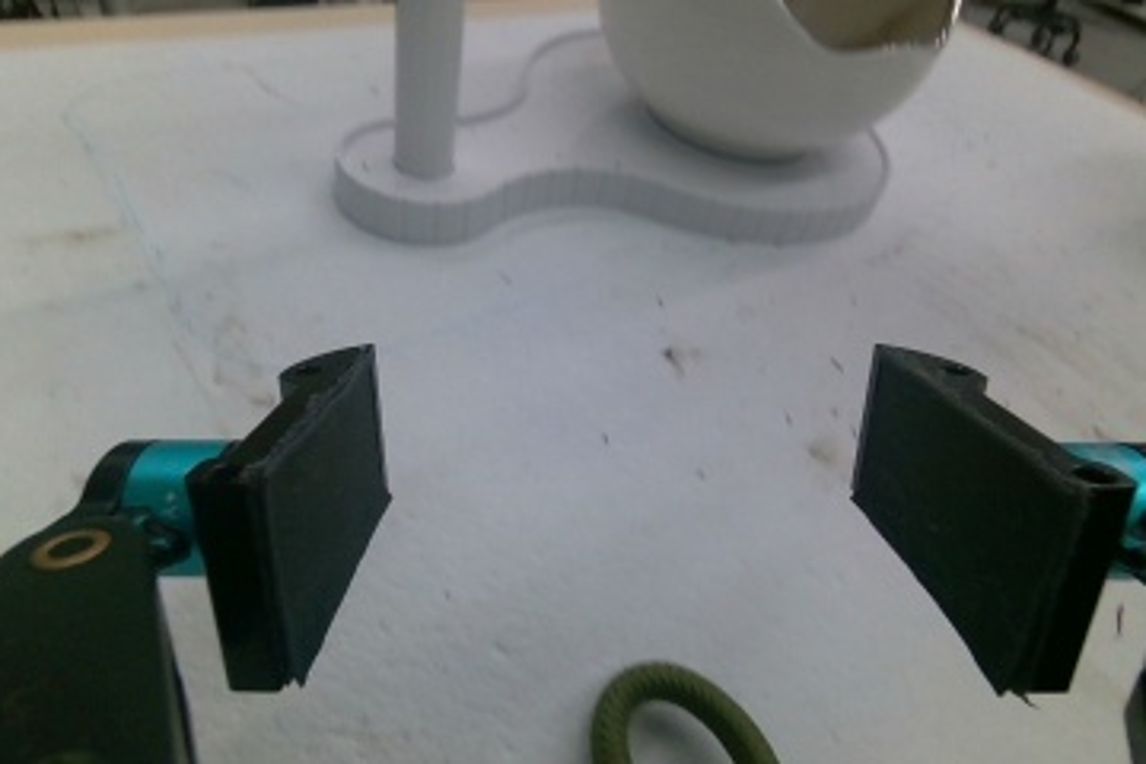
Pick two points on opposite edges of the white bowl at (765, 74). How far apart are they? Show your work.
Actual size: about 10.6 cm
Opposite edges: (628, 79), (921, 79)
Apparent size = 921 - 628 = 293 px
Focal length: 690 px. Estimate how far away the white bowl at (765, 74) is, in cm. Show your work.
Distance = focal length * actual size / apparent size = 690 * 10.6 / 293 = 25.0 cm
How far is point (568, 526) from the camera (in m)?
0.164
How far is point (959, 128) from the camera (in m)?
0.397
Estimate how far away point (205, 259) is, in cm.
20.4
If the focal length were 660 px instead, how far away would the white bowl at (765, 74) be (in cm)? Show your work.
Distance = focal length * actual size / apparent size = 660 * 10.6 / 293 = 23.9 cm
